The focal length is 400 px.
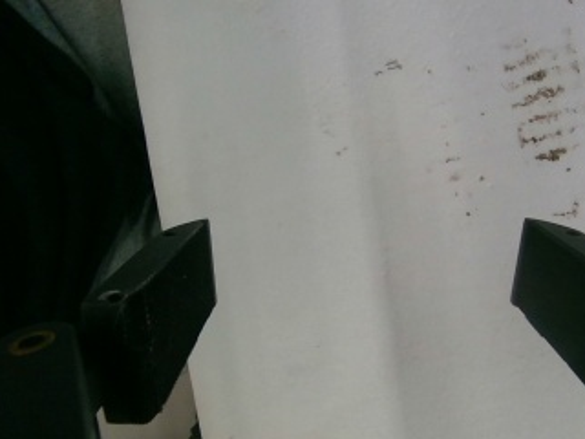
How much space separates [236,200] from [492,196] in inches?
5.97

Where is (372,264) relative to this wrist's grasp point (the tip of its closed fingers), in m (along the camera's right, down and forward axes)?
(0.029, 0.018, 0.121)

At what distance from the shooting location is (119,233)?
0.354 metres

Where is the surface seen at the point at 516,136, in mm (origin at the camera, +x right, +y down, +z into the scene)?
(127, -47, 214)

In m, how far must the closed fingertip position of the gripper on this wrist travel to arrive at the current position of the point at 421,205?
0.129

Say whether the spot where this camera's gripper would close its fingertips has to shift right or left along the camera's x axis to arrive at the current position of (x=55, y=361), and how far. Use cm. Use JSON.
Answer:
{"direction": "left", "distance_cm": 5.3}

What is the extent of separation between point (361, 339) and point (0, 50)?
34.5 centimetres

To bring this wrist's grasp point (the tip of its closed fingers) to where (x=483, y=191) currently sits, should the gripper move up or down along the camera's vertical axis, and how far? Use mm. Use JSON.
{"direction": "up", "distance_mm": 25}

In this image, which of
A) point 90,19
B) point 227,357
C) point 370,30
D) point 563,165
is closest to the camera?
point 563,165

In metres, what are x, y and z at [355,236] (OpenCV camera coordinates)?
(0.038, 0.010, 0.234)

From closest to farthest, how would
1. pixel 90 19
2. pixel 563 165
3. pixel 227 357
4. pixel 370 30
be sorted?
pixel 563 165, pixel 370 30, pixel 227 357, pixel 90 19

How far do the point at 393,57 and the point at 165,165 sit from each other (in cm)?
15.5

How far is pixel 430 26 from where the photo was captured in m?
0.224

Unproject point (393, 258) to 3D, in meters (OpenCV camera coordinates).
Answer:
(0.060, 0.023, 0.229)

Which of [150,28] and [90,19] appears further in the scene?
[90,19]

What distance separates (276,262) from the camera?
244 mm

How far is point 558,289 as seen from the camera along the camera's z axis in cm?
8.1

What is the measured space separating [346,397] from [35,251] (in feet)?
0.841

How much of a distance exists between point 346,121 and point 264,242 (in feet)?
0.289

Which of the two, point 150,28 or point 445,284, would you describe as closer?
point 445,284

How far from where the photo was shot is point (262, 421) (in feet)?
0.812

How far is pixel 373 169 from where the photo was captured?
23.1 centimetres

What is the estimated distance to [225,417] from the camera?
0.828 feet

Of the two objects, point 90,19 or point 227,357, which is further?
point 90,19

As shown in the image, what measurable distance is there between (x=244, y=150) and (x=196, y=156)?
0.102 ft

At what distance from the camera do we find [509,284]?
215 millimetres

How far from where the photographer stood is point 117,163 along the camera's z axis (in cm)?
35.7
